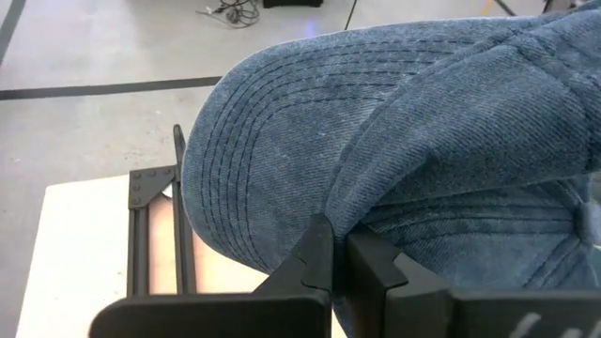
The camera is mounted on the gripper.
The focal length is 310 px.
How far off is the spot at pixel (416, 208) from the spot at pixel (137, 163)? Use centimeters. From the spot at pixel (137, 163) to the spot at pixel (416, 208) it is 160.1 cm.
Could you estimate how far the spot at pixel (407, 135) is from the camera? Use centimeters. The z-distance from the camera to the spot at pixel (407, 135) is 8.7 cm.
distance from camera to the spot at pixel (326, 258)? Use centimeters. Looking through the camera, the spot at pixel (326, 258) is about 7.3 cm away.
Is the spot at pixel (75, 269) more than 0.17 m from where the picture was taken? Yes
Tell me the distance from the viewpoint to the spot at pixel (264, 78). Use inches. Seen from the camera, the spot at pixel (264, 78) lies at a depth of 4.3 in.
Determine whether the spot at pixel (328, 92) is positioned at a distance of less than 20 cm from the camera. Yes
